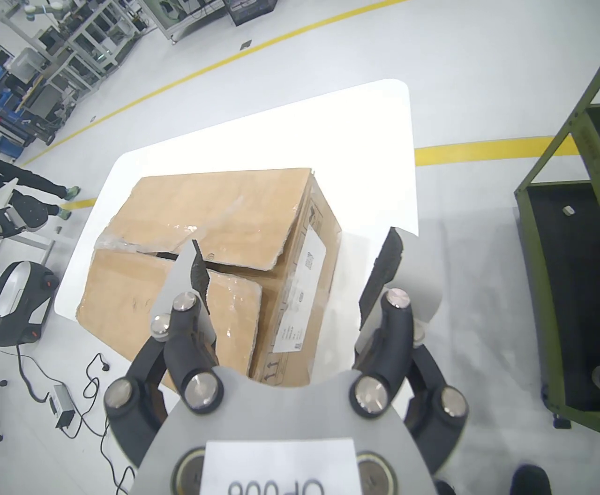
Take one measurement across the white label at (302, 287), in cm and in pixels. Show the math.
Physical size ≈ 12.7 cm
Opposite edges: (286, 352), (317, 234)
Size in the image = sqrt((317 - 286)^2 + (352 - 234)^2) = 122 px
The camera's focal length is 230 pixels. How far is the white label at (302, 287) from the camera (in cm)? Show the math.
Depth = focal length * physical size / size in the image = 230 * 12.7 / 122 = 23.9 cm
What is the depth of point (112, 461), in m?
1.029
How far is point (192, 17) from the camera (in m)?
2.576
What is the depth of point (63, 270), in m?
1.848
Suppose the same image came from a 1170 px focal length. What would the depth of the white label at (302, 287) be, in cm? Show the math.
Depth = focal length * physical size / size in the image = 1170 * 12.7 / 122 = 121.8 cm
